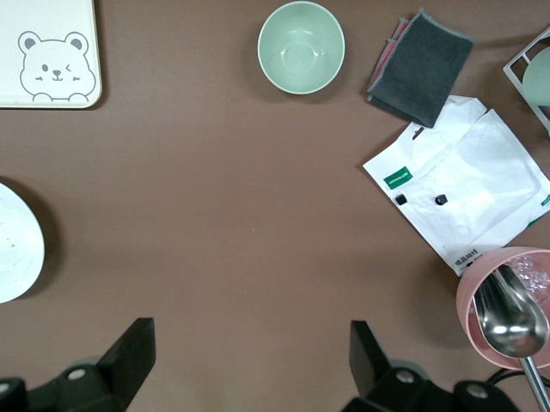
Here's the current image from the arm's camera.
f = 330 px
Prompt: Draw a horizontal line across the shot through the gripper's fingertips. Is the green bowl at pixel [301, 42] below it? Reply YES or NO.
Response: NO

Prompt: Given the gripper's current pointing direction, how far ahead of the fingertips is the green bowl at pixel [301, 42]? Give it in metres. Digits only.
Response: 0.357

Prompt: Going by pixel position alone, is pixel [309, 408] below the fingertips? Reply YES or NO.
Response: YES

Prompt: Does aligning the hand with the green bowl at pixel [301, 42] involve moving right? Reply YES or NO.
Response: YES

